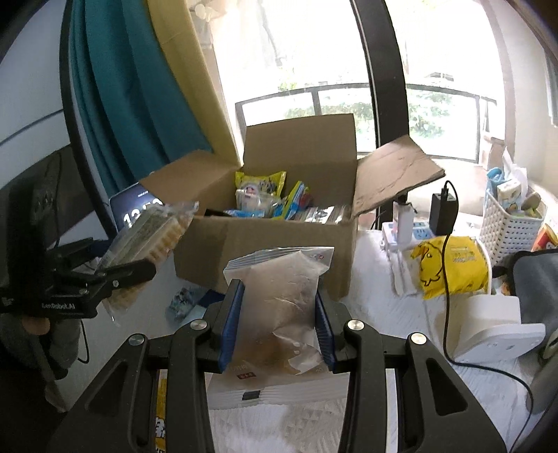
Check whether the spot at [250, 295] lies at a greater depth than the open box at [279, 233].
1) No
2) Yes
1) No
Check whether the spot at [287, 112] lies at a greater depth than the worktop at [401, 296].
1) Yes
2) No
1) Yes
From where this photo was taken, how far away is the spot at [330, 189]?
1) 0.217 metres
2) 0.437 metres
2) 0.437 metres
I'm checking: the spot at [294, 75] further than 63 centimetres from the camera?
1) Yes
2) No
1) Yes
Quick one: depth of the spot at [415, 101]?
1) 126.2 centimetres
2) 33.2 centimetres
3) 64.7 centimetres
1) 126.2 centimetres
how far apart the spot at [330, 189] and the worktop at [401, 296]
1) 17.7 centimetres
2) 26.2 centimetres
2) 26.2 centimetres
